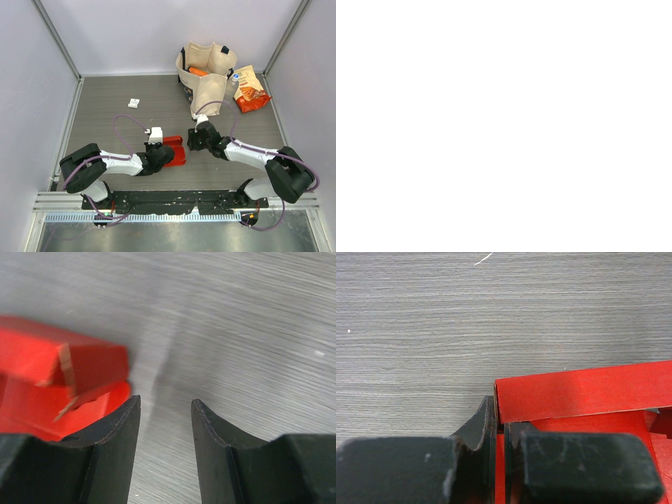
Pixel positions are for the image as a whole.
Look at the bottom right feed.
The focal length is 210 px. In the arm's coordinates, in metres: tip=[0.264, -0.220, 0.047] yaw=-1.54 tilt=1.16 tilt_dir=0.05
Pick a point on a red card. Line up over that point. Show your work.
Red card: pixel (582, 393)
Going straight down, the gripper lands at: (499, 404)
Error right in the picture ≈ 0.045 m
Error up in the picture ≈ -0.001 m
Picture right, in the arm's axes = (cos(yaw), sin(yaw)) = (cos(-1.54), sin(-1.54)) = (0.031, -1.000)
Picture up, in the arm's axes = (-sin(yaw), cos(yaw)) = (1.000, 0.031)
Move = error right × picture right + error up × picture up = 0.045 × (0.031, -1.000) + (-0.001) × (1.000, 0.031) = (0.000, -0.045) m
Target = tip + move = (0.264, -0.220) + (0.000, -0.045) = (0.264, -0.265) m
Distance to move = √(0.000² + (-0.045)²) = 0.045 m
Lined up before the move (within 0.02 m)? 0.045 ≥ 0.02, so no
